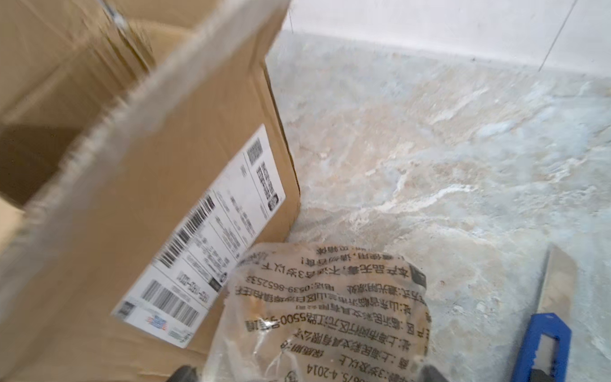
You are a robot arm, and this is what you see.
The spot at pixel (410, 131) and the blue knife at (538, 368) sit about 0.218 meters from each other.
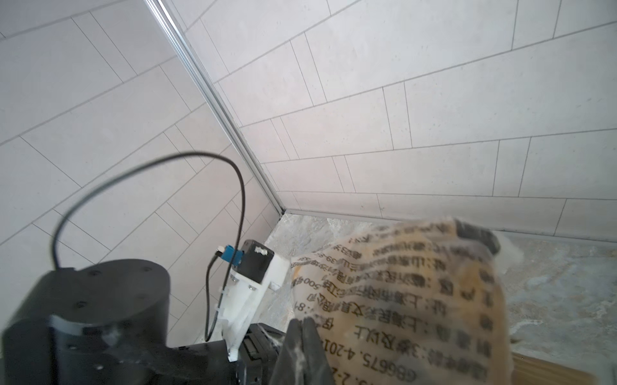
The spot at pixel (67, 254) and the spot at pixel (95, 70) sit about 0.378 meters from each other.
